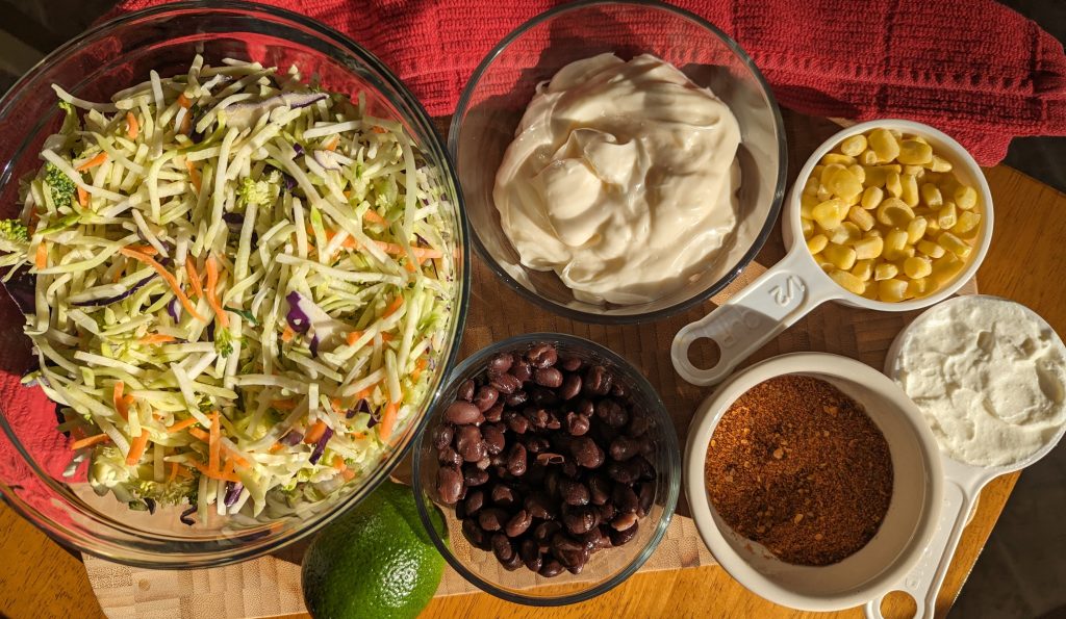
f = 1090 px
Distance of pixel (505, 18) from the lens?
A. 18.2 in
B. 30.9 in
A
What depth does the camera see the glass bowl of black beans at pixel (548, 470) at?
A. 9.3 in
B. 17.5 in
B
Using depth, how far is the shredded carrot at pixel (167, 278) from the wooden cutting board at pixel (481, 332)?
A. 1.6 in
B. 3.6 in
C. 5.5 in
D. 2.4 in
C
Estimate the distance between the camera and the small glass bowl at pixel (600, 562).
A. 17.7 in
B. 4.9 in
C. 9.4 in
D. 2.6 in
A
Report the depth value at the wooden cutting board.
A. 18.5 in
B. 35.5 in
C. 5.0 in
D. 9.7 in
A
distance the small glass bowl at pixel (600, 562) and the measuring cup of corn at pixel (859, 237)
A. 3.5 in
B. 7.0 in
C. 1.7 in
B
